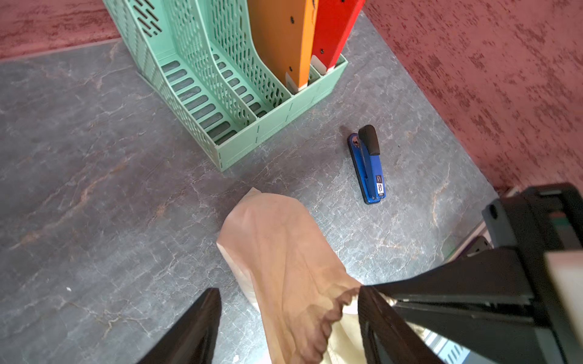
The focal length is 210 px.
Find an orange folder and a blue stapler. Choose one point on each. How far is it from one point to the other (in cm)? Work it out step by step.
Orange folder: pixel (282, 20), depth: about 28.5 cm
Blue stapler: pixel (363, 142), depth: about 43.3 cm
Offset in the image plane: about 21.2 cm
Depth offset = 43.3 - 28.5 = 14.8 cm
Straight-line distance = sqrt(offset in the image plane^2 + depth offset^2) = sqrt(21.2^2 + 14.8^2) = 25.9 cm
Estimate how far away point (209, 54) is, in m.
0.33
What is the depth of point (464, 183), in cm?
52.5
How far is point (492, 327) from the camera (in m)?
0.09
